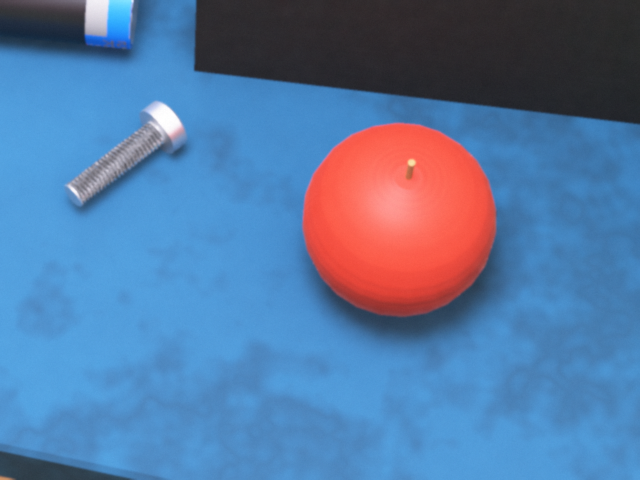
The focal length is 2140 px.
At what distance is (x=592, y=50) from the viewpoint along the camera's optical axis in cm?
76.4

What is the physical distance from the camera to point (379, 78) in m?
0.795

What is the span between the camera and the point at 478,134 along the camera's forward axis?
800 mm

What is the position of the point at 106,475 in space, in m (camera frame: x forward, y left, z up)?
(0.733, 0.073, -0.081)

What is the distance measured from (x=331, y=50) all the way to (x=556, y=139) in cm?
9.2

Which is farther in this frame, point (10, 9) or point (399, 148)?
point (10, 9)

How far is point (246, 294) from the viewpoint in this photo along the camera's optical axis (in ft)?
2.505

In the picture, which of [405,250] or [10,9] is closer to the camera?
[405,250]

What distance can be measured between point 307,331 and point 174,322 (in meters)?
0.047

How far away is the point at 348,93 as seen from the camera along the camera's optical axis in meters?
0.804

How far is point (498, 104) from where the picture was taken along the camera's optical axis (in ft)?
2.637

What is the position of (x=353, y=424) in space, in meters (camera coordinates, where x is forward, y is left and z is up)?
(0.744, -0.012, -0.064)

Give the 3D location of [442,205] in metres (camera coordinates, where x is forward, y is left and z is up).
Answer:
(0.717, -0.041, 0.012)

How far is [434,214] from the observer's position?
2.347 ft

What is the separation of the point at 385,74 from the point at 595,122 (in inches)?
3.24

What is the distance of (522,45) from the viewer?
76.6cm

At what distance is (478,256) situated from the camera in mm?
730

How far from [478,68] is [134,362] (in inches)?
6.52

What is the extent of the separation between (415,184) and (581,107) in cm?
11.0

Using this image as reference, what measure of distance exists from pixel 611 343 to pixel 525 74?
10.4 centimetres
